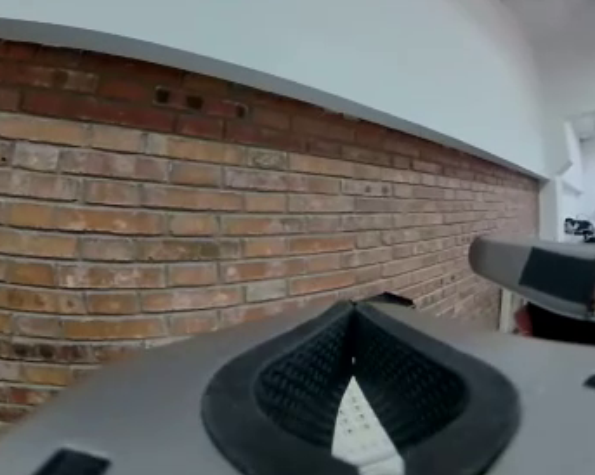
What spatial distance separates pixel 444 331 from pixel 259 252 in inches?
25.25

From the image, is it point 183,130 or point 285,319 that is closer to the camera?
point 285,319

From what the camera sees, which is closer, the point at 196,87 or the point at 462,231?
the point at 196,87

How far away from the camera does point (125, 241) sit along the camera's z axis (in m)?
0.56

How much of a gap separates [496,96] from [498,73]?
9.64 inches

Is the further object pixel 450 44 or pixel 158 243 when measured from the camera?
pixel 450 44

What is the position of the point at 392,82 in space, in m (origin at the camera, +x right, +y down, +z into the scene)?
(0.292, -0.487, 0.688)

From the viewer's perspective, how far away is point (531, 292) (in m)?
0.10

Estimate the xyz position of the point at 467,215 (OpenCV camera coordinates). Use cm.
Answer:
(89.5, -8.2, 120.8)

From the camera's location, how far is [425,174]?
1006 millimetres

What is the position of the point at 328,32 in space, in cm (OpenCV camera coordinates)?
(6.4, -54.8, 56.2)

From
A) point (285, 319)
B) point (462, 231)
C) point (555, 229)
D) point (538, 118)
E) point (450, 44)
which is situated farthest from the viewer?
point (555, 229)

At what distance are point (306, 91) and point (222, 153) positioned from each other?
0.855ft

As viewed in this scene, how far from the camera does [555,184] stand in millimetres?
1887

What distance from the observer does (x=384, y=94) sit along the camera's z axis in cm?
67.2

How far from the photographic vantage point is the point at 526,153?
1400mm

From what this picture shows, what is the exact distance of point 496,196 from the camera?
1405mm

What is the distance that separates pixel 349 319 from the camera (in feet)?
0.35

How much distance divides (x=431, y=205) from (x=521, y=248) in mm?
1057

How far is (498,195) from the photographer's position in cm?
142.1

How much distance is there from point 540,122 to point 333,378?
3.04m

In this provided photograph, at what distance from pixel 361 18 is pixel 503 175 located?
1.57m

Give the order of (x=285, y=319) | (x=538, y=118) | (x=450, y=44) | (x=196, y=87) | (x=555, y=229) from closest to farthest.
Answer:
(x=285, y=319)
(x=196, y=87)
(x=450, y=44)
(x=538, y=118)
(x=555, y=229)
